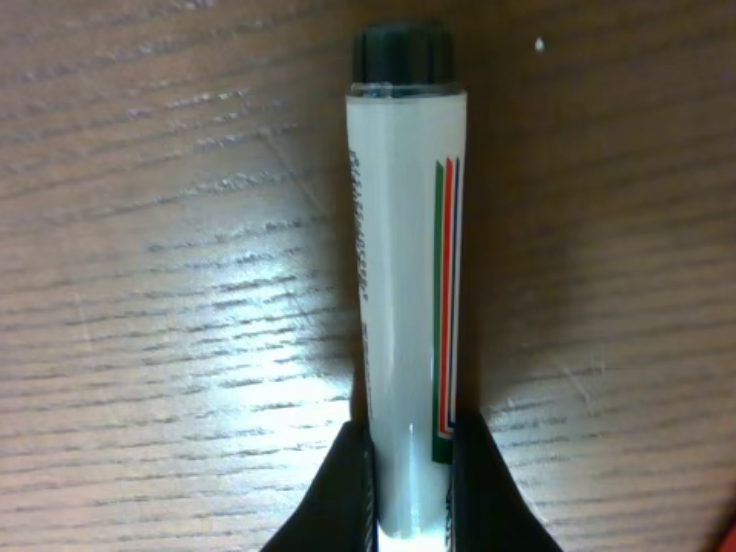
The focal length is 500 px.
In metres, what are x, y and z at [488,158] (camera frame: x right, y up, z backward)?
(0.019, 0.018, -0.076)

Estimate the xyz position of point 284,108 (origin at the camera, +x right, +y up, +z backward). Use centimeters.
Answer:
(-1.3, 2.6, -7.7)

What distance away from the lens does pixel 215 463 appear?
0.108 meters

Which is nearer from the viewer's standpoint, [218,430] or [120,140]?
[120,140]

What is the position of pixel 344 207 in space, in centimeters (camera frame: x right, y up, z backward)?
(-0.4, 1.1, -8.2)

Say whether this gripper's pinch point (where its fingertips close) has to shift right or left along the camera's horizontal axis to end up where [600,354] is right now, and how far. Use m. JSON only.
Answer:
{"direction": "right", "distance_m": 0.035}

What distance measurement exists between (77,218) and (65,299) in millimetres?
17

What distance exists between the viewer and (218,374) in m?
0.099

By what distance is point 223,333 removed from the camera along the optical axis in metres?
0.095

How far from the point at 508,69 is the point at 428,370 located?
0.149 ft

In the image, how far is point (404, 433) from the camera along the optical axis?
0.251ft

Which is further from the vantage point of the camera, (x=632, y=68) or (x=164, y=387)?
(x=164, y=387)

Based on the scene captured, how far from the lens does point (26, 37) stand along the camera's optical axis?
0.259 ft

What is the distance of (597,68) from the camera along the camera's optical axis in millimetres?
69

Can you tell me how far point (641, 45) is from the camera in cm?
6.7

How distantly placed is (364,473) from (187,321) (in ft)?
0.150

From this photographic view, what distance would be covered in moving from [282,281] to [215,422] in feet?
0.118

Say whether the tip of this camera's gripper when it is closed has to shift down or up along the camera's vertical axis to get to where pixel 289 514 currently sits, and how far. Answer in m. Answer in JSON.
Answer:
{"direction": "down", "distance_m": 0.018}

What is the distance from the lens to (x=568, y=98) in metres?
0.071

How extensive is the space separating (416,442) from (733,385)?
5.9 centimetres

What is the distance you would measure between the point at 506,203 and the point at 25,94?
79 millimetres

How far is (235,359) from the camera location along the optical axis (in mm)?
97

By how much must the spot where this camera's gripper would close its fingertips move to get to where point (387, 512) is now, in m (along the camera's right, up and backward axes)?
(-0.005, 0.006, 0.034)

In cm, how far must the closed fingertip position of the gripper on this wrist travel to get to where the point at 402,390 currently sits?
2.7
